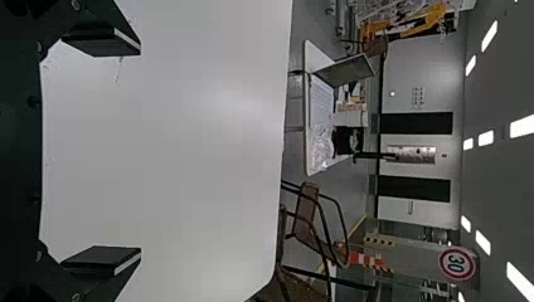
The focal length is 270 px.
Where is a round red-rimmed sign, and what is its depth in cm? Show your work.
Location: (456, 262)
Endpoints: (446, 275), (467, 254)
Span in the image = sqrt((467 - 446)^2 + (275 - 254)^2) = 30 px
True span ≈ 42.5 cm
Distance from the camera = focal length * true span / span in the image = 270 * 42.5 / 30 = 382.5 cm
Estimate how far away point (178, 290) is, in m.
0.421
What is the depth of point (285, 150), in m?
2.686
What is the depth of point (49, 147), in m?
0.263
